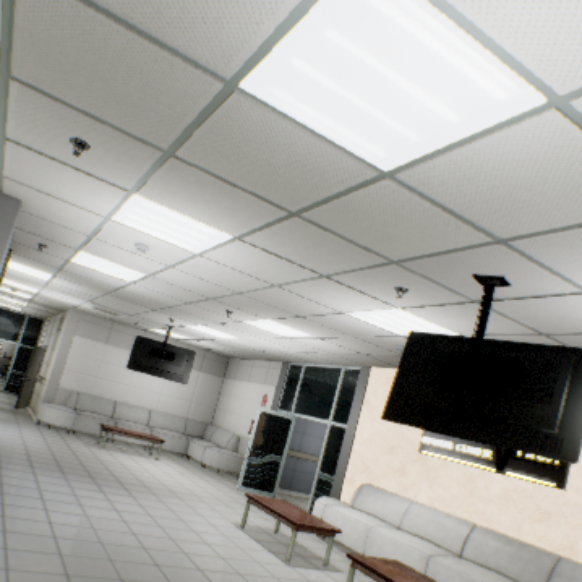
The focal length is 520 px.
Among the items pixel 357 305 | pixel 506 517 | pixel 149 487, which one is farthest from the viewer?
pixel 149 487

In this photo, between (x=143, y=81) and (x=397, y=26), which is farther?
(x=143, y=81)

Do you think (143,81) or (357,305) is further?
(357,305)

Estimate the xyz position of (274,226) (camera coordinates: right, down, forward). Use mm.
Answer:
(-146, -494, 4270)

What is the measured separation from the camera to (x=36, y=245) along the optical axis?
23.8ft

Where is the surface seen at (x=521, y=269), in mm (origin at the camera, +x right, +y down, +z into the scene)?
(1643, -122, 3912)

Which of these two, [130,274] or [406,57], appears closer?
[406,57]

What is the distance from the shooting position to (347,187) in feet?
10.9

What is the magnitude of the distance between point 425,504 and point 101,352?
10111 millimetres

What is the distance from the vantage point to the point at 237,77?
2576 mm

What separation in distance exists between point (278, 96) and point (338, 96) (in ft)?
0.98

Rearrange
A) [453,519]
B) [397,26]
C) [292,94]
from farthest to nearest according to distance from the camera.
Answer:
[453,519], [292,94], [397,26]

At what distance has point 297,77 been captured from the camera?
8.05ft

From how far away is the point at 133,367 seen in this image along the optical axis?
12.0 m

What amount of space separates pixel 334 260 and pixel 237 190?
1281 mm

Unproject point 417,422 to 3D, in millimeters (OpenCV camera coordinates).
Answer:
(1048, 1121, 4323)

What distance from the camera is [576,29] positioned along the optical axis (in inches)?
74.8

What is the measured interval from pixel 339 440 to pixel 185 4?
31.1 feet

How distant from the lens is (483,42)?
6.75ft

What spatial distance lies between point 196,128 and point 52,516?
16.4 ft

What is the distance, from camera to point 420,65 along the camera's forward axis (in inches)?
87.3

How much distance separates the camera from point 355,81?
7.86ft

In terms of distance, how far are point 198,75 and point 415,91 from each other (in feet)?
3.35
